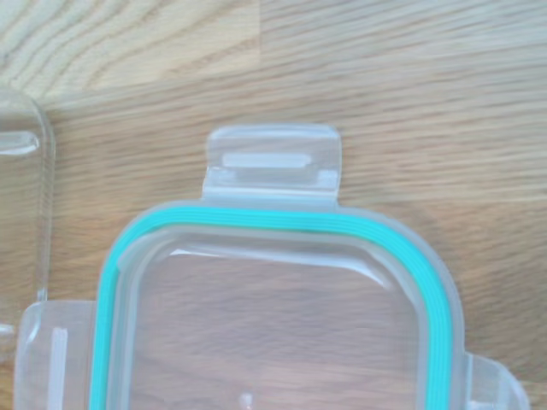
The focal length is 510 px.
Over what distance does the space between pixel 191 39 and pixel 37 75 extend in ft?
0.25

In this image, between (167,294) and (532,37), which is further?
(167,294)

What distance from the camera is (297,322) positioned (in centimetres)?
16.9

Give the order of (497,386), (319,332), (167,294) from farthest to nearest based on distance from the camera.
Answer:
(167,294), (319,332), (497,386)

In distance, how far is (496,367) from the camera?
147 mm

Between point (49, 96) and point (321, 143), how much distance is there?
122 mm

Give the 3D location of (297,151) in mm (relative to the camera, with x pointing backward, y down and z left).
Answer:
(-172, -19, -6)

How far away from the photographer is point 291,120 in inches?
6.88

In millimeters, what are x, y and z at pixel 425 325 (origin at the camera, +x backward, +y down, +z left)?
(-154, 35, -43)

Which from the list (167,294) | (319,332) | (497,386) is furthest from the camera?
(167,294)

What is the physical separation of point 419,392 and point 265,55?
0.397 ft

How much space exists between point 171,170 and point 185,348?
65 millimetres

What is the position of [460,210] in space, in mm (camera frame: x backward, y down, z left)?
(-153, 1, -53)

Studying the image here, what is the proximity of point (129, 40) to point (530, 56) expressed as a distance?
14.3 centimetres

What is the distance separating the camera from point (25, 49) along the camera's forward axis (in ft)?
0.73

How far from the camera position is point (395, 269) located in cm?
15.9

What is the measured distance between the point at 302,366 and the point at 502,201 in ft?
0.27

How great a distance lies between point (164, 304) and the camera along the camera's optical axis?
0.619ft

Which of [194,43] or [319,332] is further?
[194,43]

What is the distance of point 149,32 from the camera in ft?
0.65

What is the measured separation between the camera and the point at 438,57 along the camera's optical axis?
15.8 cm

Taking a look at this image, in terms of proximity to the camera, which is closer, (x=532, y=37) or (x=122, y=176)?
(x=532, y=37)

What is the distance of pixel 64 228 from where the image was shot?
0.683 ft
